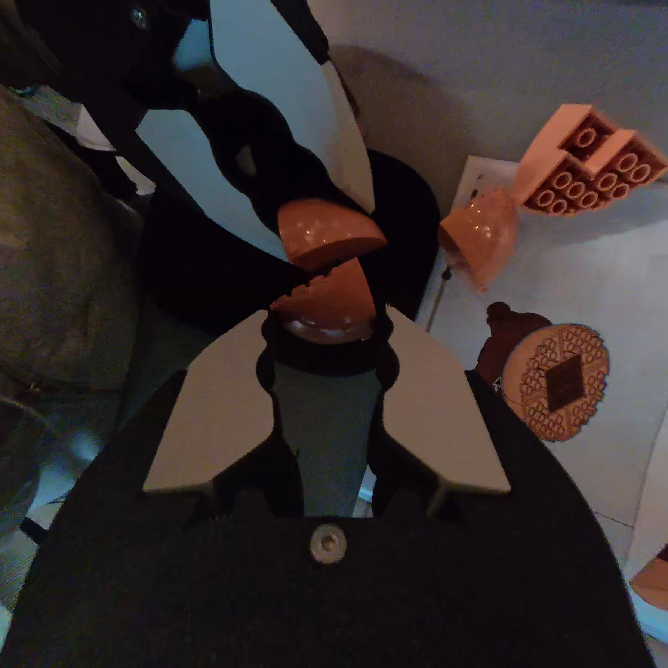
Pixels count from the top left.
### For this image, determine the depth of the point at (x=372, y=35). Use centimeters. Digits only.
17.5

### Judge whether the point at (x=135, y=313) lies more than 47 centimeters away from the camera.
no

### Checking: how far is the point at (x=577, y=371) from my camera right now? Use centimeters. Digits only.
14.5

### Where along the depth axis is the point at (x=150, y=470), counting from the camera? Use centimeters. Digits only.
6.3

### Tell me which of the point at (x=533, y=643) and the point at (x=163, y=245) sits nearer to the lens.
point at (x=533, y=643)

### Give the depth of the point at (x=448, y=130) relative to the camera. Use centimeters. Digits only.
16.3

